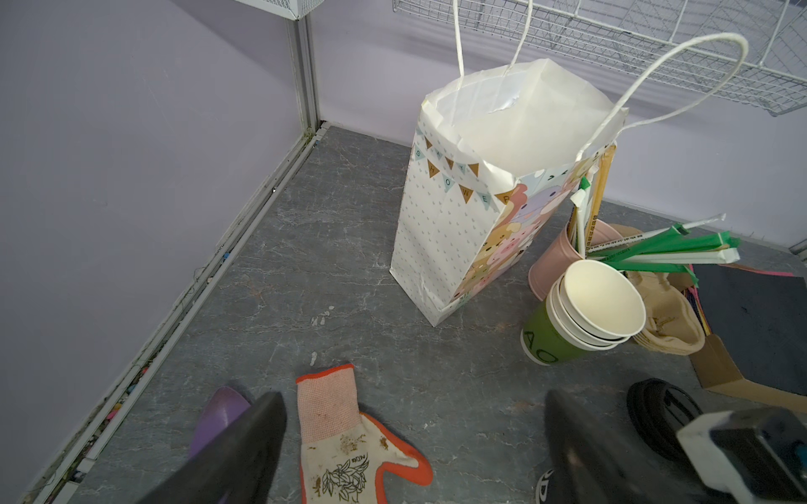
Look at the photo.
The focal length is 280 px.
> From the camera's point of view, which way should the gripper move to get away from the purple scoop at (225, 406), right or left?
Right.
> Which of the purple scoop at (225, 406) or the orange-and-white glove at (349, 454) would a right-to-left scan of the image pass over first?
The orange-and-white glove.
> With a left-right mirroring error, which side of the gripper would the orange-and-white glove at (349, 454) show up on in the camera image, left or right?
Right.
